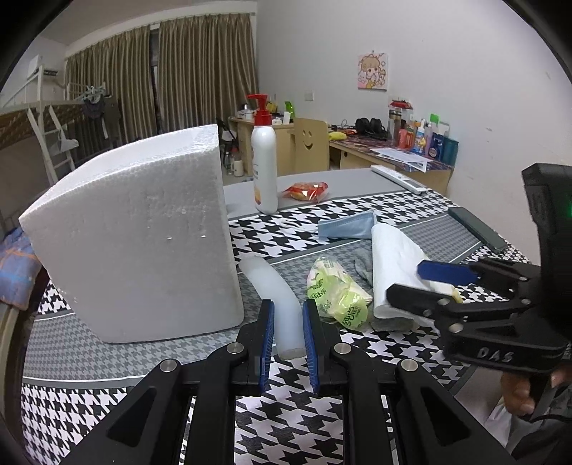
Estimate the distance between the camera and point column 257, row 189.
(A) 13.6 inches (B) 6.7 inches
Answer: A
Which is the more distant of point column 287, row 70 and point column 444, row 385?
(A) point column 287, row 70 (B) point column 444, row 385
Answer: A
Determine whether point column 406, row 346 is positioned at a distance of less than 10 inches from the camera.
(A) No (B) Yes
Answer: B
At what distance from the camera does point column 380, row 69 appear?
(A) 189.8 inches (B) 18.7 inches (C) 40.6 inches (D) 87.7 inches
Answer: C
Let me know the depth of point column 314, row 188.
(A) 52.8 inches (B) 97.4 inches (C) 15.5 inches (D) 28.6 inches
Answer: C
I want to know how far point column 415, row 219 is from the camera.
(A) 23.9 inches (B) 14.4 inches
Answer: B
Estimate, in the real 3D scene, the distance from point column 257, row 189 to point column 444, row 385.
(A) 14.2 inches (B) 10.0 inches (C) 28.7 inches (D) 20.2 inches
Answer: A
